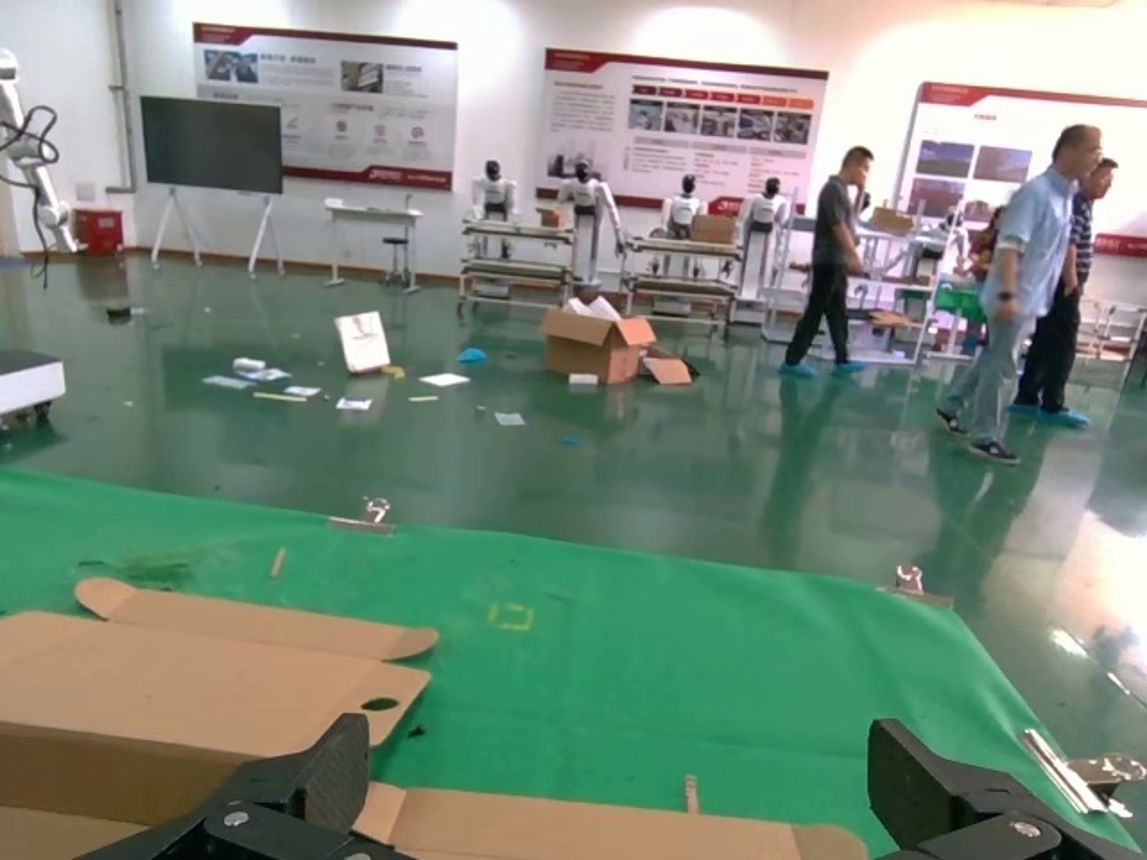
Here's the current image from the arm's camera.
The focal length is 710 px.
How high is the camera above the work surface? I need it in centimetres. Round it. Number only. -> 36
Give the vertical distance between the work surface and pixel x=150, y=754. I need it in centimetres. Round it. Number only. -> 4
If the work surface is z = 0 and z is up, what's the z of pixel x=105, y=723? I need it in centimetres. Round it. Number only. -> 5
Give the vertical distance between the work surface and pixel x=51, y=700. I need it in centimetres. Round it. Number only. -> 4
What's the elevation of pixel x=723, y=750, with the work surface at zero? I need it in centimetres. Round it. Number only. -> 0
